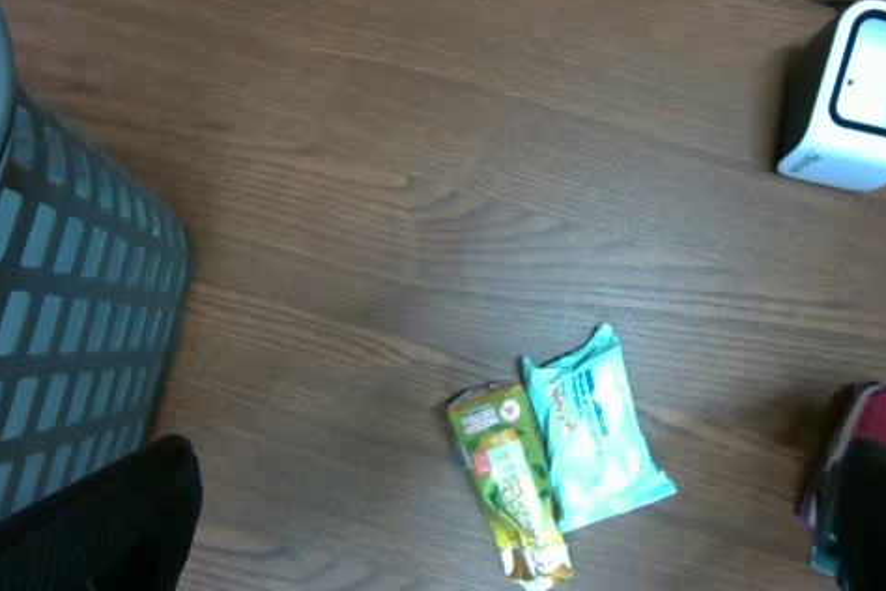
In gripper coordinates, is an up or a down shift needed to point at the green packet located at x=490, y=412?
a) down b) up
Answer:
a
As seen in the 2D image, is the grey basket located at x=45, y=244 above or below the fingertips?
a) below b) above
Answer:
b
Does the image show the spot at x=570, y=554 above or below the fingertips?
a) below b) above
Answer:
a
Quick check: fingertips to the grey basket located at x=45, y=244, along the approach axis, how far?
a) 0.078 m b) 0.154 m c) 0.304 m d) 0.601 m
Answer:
b
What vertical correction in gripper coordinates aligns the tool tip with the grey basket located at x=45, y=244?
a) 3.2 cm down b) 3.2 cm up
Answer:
a
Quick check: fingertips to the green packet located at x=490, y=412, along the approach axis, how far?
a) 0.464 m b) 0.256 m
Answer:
b
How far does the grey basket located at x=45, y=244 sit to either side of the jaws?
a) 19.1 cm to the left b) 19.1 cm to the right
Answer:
a
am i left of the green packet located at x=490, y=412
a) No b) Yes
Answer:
a
